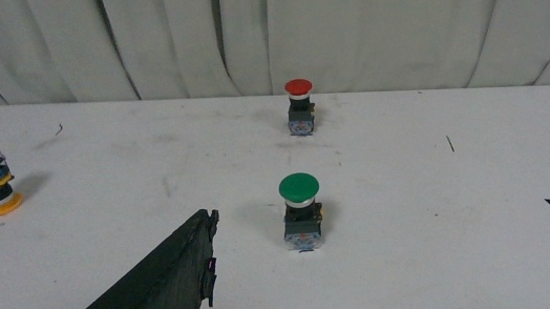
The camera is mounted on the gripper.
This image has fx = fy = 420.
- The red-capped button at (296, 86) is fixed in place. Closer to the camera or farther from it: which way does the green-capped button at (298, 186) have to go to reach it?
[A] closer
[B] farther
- [B]
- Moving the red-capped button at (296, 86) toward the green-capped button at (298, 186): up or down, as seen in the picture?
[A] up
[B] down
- [B]
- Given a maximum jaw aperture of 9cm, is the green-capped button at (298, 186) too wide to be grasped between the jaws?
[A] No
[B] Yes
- [A]
